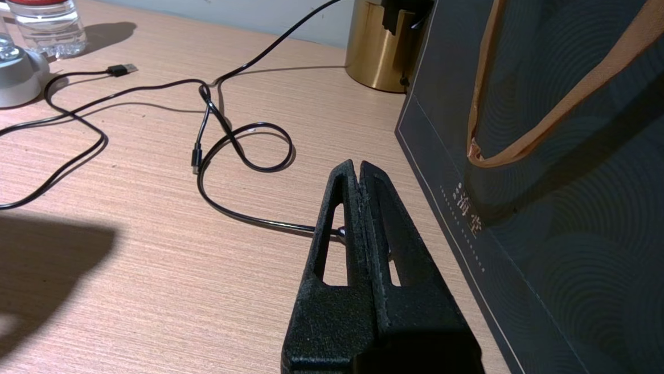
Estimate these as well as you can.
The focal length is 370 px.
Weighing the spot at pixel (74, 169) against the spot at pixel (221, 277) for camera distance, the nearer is the spot at pixel (221, 277).
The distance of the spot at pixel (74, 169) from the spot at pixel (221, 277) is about 179 millimetres.
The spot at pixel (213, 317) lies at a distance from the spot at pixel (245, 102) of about 273 millimetres.
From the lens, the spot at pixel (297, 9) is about 571 millimetres away.
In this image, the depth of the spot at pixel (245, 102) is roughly 440 millimetres.
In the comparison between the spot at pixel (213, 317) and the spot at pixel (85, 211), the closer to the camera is the spot at pixel (213, 317).
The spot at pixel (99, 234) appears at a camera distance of 278 millimetres.
